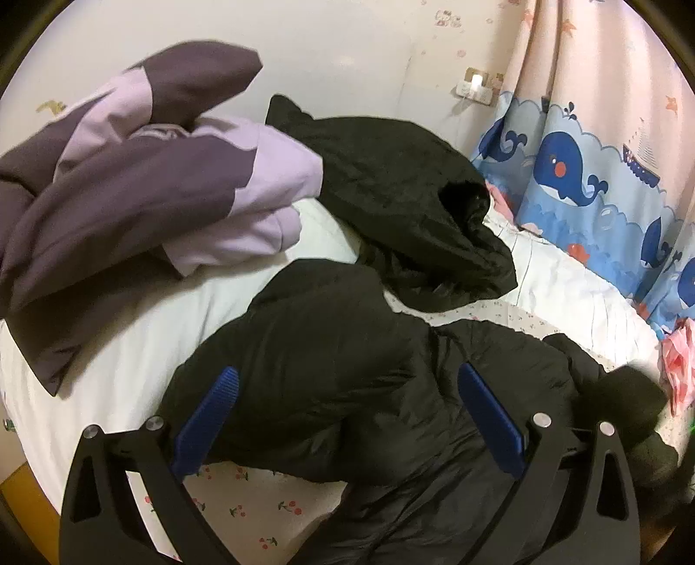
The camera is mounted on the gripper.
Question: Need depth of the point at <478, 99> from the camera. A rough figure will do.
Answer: 0.78 m

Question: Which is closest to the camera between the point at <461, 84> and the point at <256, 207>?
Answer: The point at <256, 207>

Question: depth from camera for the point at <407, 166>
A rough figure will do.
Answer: 0.44 m

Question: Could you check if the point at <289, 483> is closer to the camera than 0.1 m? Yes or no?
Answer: No

